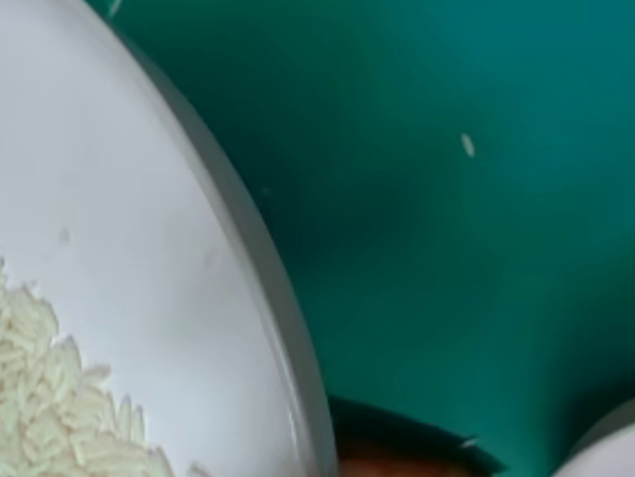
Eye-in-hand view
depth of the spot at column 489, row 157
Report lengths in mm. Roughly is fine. 203 millimeters from the camera.
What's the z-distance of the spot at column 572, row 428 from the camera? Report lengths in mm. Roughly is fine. Close to 207 millimeters.
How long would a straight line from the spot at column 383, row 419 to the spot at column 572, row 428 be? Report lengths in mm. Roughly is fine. The distance is about 57 millimeters.
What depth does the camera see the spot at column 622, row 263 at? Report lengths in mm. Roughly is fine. Approximately 195 millimeters.
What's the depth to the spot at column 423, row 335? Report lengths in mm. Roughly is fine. Depth: 219 millimeters.
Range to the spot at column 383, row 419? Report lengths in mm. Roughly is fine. About 229 millimeters from the camera.
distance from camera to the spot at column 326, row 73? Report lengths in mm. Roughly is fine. It's roughly 216 millimeters from the lens.
